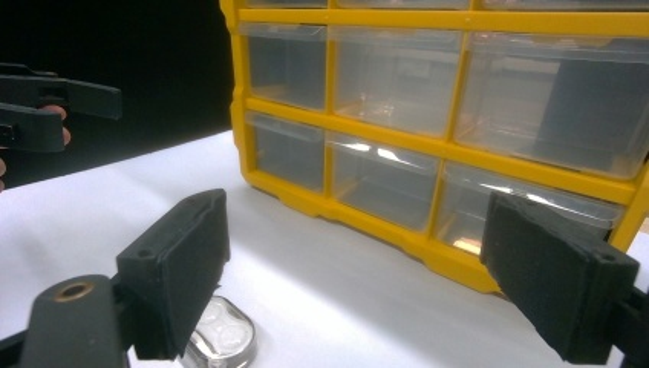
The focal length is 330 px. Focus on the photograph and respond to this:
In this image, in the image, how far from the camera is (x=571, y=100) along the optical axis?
0.212 metres

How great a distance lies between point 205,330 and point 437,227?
207 mm

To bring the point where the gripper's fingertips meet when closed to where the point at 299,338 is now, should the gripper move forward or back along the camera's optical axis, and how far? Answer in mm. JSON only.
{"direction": "forward", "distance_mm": 128}

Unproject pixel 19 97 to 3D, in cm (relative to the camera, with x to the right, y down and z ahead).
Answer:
(-22.2, -6.3, 24.1)

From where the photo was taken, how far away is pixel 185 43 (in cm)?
56.5

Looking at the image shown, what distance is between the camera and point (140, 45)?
523 millimetres

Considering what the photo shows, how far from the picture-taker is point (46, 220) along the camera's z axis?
1.185 ft

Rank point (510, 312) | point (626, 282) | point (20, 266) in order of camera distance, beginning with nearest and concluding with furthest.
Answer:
point (626, 282)
point (510, 312)
point (20, 266)

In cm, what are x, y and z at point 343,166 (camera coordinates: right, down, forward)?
(2.1, -1.8, 35.1)

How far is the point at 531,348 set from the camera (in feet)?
0.776

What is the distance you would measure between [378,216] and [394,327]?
0.117 m

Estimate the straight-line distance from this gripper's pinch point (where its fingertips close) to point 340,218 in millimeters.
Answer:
250

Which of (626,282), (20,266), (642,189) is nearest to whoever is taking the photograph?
(626,282)

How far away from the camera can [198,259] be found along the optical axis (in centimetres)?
7.8

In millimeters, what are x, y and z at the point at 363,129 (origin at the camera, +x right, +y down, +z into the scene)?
(37, -50, 308)

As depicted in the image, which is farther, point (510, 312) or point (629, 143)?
point (510, 312)

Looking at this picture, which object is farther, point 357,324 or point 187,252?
point 357,324

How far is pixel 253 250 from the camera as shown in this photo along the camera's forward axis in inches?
12.91

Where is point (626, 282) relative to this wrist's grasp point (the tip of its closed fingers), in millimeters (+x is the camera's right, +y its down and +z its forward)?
(46, 11, -52)

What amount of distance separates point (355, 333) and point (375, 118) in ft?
0.599

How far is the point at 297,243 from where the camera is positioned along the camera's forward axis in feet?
1.120

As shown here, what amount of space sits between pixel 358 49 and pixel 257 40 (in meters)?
0.128

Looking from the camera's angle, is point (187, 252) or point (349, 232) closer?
point (187, 252)

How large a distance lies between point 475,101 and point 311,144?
0.172m

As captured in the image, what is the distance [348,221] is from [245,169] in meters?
0.162

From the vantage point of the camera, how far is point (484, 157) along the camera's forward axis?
0.249 meters

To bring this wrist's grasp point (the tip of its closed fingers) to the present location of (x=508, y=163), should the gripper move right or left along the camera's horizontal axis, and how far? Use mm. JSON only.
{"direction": "right", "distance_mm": 125}
